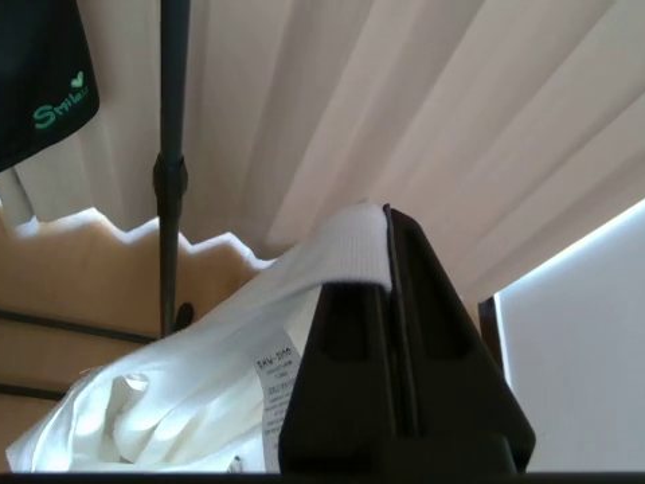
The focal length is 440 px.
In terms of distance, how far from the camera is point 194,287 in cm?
129.3

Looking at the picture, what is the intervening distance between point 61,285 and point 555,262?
1.39 metres

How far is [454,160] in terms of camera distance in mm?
957

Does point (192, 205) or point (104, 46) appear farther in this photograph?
point (192, 205)

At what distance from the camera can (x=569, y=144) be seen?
0.88 m

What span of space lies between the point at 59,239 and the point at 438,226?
1.05 meters

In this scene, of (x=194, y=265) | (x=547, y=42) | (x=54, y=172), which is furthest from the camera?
(x=194, y=265)

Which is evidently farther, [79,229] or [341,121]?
[79,229]

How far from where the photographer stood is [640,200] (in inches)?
39.26

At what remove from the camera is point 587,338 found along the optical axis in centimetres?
109.6

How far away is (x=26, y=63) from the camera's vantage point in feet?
1.74

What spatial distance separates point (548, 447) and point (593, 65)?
0.97m

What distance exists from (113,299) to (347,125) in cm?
79.2

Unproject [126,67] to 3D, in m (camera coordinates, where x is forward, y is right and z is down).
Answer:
(0.862, -0.377, -0.338)

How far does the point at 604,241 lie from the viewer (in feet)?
3.63

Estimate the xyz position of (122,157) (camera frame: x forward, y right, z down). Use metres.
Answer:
(1.053, -0.469, -0.199)

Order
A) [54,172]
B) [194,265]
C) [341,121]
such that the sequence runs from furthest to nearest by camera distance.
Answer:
[194,265] > [54,172] > [341,121]

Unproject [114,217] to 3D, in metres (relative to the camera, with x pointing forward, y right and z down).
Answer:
(1.264, -0.586, -0.070)

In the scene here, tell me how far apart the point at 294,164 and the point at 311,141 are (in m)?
0.09

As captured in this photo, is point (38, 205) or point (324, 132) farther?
point (38, 205)

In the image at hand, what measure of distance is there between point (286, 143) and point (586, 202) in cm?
74.1

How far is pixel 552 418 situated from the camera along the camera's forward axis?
1.15 meters

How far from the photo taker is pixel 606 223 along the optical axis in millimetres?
1117
